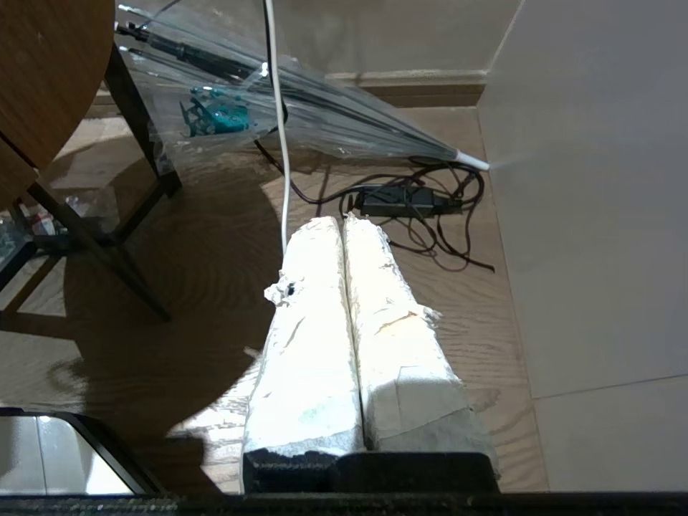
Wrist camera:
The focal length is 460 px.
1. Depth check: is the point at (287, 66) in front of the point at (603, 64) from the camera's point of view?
no
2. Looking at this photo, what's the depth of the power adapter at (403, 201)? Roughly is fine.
76 cm
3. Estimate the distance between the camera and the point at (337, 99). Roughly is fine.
70 cm
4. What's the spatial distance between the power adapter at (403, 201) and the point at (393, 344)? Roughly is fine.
69 cm
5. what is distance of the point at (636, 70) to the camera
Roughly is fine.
46 cm
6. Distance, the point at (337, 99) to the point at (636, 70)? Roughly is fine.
38 cm
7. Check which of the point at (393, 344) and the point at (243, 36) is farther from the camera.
the point at (243, 36)
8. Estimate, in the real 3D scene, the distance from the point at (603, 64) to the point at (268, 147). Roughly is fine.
49 cm
